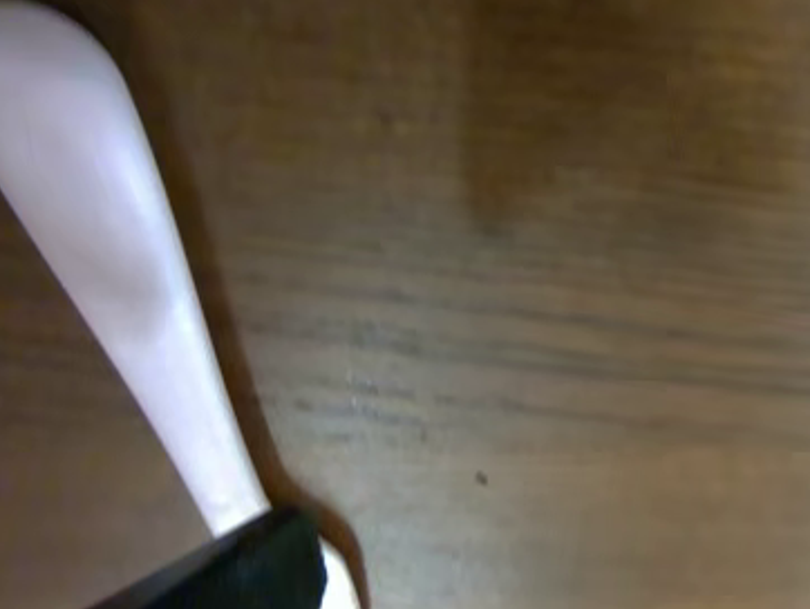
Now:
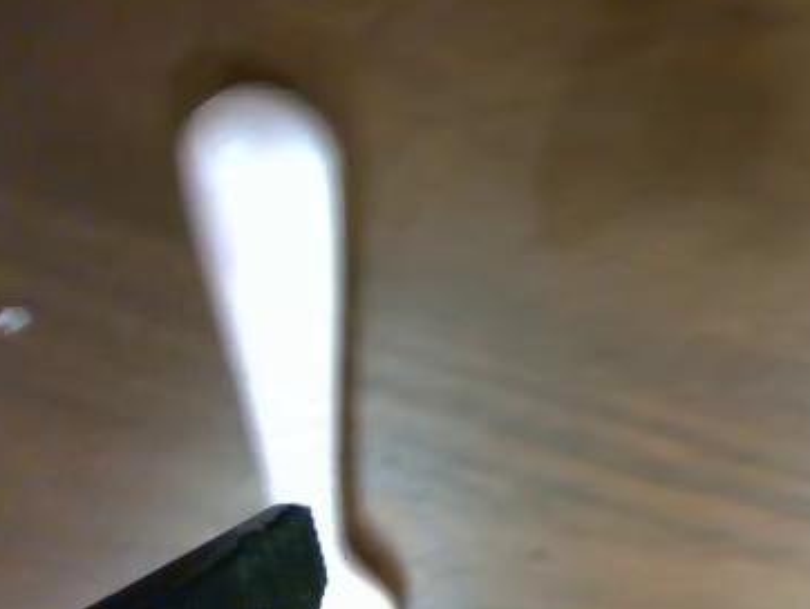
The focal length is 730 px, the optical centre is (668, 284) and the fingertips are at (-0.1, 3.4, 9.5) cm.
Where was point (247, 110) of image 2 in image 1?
[12, 44]
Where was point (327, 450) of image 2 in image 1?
[221, 414]
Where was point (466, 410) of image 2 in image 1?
[362, 334]
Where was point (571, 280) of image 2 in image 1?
[432, 168]
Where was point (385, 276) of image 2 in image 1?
[226, 203]
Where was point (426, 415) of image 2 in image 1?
[321, 347]
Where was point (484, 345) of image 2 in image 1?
[360, 257]
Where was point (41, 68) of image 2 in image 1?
out of view
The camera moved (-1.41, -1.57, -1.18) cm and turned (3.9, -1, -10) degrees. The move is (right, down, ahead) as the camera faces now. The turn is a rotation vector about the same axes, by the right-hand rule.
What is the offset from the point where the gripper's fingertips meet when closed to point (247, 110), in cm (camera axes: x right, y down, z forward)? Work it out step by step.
Same point in image 1: (12, 44)
Lens distortion: small
Corrected for the turn = (12, 44) rotated by (-3.9, 1, 10) degrees = (95, -3)
Shift in x = 95 - 247 = -152 px
Pixels from centre = 95 - 668 = -573 px
Depth = (focal length · move right - pixels from centre · move ahead) / shift = (730 · (-1.41) - (-573) · (-1.18)) / (-152) = (-1029.3 - 676.14) / (-152) = -1705.44 / (-152) = 11.2 cm
Right of the camera = (x - centre x) · depth / focal length = (247 - 668) · 11.2 / 730 = -6.5 cm
Down from the camera = (y - centre y) · depth / focal length = (110 - 284) · 11.2 / 730 = -2.7 cm
Offset = (right, down, depth) - fingertips = (-6.5, -2.7, 11.2) - (-0.1, 3.4, 9.5) = (-6.4, -6.1, 1.7) cm
Is that point where the fingertips would close? no
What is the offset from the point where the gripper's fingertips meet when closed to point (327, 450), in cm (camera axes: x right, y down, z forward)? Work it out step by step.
Same point in image 1: (221, 414)
Lens distortion: small
Corrected for the turn = (221, 414) rotated by (-3.9, 1, 10) degrees = (214, 385)
Shift in x = 214 - 327 = -113 px
Pixels from centre = 214 - 668 = -454 px
Depth = (focal length · move right - pixels from centre · move ahead) / shift = (730 · (-1.41) - (-454) · (-1.18)) / (-113) = (-1029.3 - 535.72) / (-113) = -1565.02 / (-113) = 13.8 cm
Right of the camera = (x - centre x) · depth / focal length = (327 - 668) · 13.8 / 730 = -6.4 cm
Down from the camera = (y - centre y) · depth / focal length = (450 - 284) · 13.8 / 730 = 3.1 cm
Offset = (right, down, depth) - fingertips = (-6.4, 3.1, 13.8) - (-0.1, 3.4, 9.5) = (-6.3, -0.3, 4.3) cm
Is that point where the fingertips would close? no
